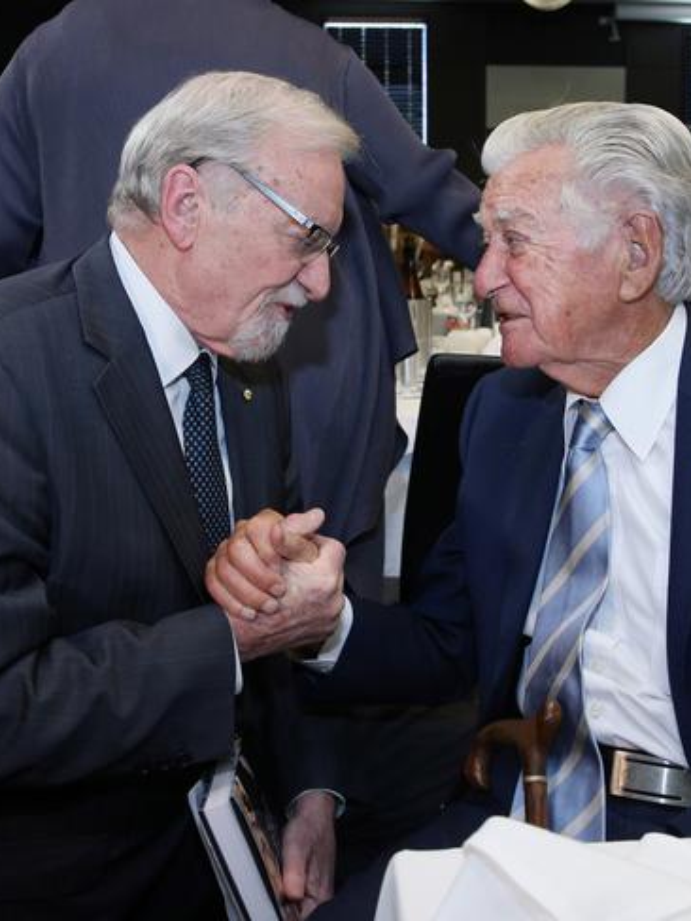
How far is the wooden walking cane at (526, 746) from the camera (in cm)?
165.3
